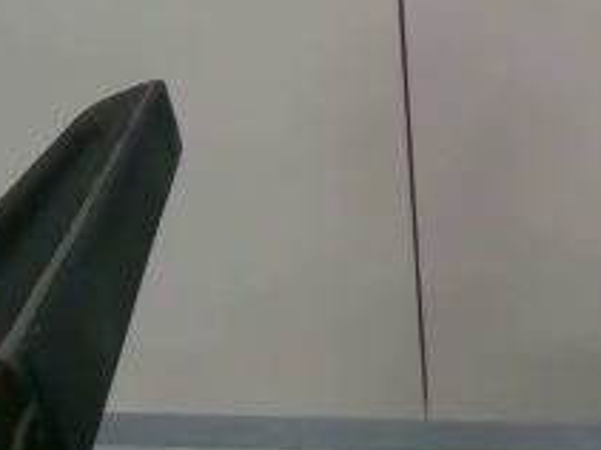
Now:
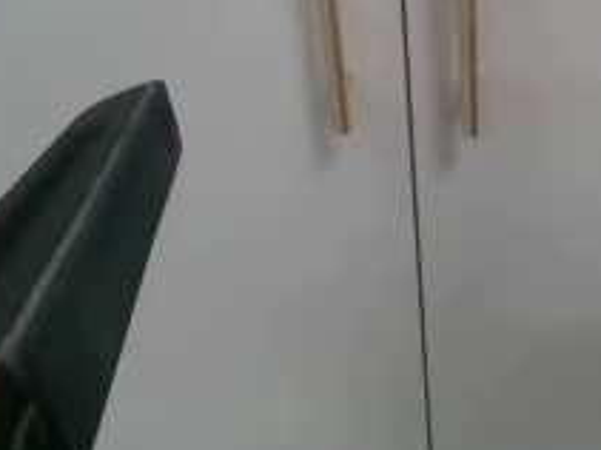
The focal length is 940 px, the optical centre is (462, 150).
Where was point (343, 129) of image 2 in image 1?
out of view
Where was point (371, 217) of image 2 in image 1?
[352, 31]
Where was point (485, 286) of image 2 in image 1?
[481, 118]
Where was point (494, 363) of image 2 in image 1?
[491, 217]
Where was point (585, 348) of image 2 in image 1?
[594, 197]
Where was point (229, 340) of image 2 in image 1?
[195, 190]
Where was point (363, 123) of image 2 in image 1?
out of view
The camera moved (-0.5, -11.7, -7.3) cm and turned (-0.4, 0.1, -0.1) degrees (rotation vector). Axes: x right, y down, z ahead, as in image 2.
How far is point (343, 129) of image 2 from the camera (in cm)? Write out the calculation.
In image 1: out of view, so can't triangulate
Estimated depth: about 54.7 cm
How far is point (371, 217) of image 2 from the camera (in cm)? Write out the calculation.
In image 1: (352, 31)
Lens distortion: small
Corrected for the turn = (352, 31) rotated by (0.4, -0.1, 0.1) degrees = (350, 24)
Parallax in y = 24 - 217 = -193 px
Pixels from centre = 24 - 150 = -126 px
Depth = (focal length * move down - pixels from centre * move ahead) / parallax = (940 * (-11.7) - (-126) * (-7.3)) / (-193) = (-10998 - 919.8) / (-193) = -11917.8 / (-193) = 61.8 cm
